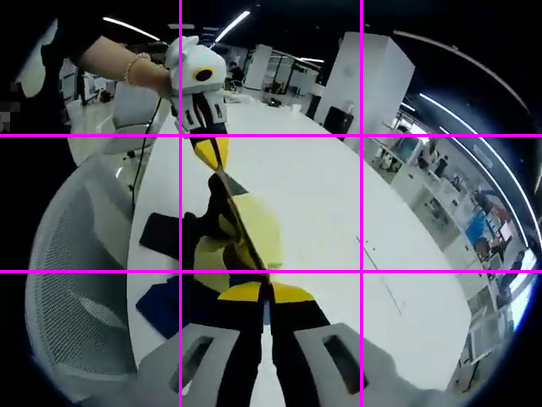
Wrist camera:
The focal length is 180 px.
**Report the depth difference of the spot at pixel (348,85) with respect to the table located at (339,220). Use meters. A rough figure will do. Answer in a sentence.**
From the viewpoint, the spot at pixel (348,85) is farther than the table located at (339,220) by approximately 1.8 meters.

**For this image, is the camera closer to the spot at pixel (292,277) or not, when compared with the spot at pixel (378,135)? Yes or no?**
yes

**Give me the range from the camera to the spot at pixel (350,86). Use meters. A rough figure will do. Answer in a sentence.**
The depth of the spot at pixel (350,86) is 2.3 meters.

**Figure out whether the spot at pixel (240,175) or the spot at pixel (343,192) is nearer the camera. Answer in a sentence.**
Out of the spot at pixel (343,192) and the spot at pixel (240,175), closest to the camera is the spot at pixel (240,175).

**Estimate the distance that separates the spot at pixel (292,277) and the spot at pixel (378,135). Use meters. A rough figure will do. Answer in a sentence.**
Taking depth into account, the spot at pixel (292,277) and the spot at pixel (378,135) are 2.6 meters apart.

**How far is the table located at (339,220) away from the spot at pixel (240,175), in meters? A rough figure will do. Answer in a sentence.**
A string stretched from the table located at (339,220) to the spot at pixel (240,175) would measure 0.3 meters.

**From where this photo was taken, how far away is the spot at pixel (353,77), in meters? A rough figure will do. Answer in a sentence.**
Relative to the camera, the spot at pixel (353,77) sits at a depth of 2.1 meters.

